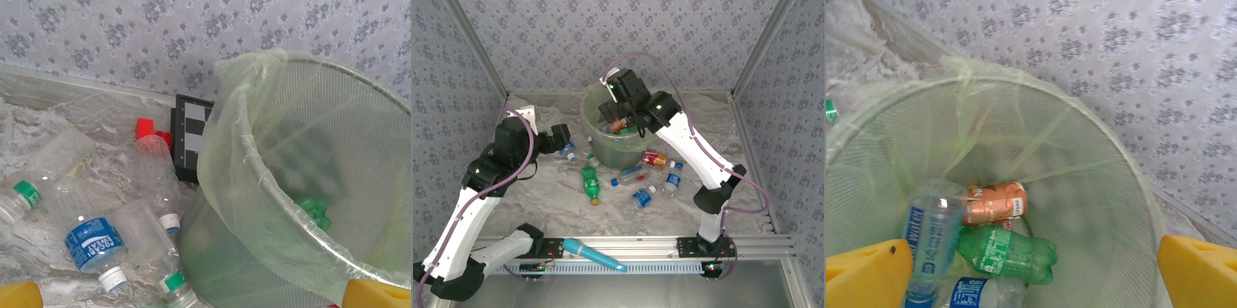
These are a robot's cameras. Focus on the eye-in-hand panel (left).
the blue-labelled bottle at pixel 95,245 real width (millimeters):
62
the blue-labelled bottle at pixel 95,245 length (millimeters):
159
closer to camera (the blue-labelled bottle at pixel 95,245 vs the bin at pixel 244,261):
bin
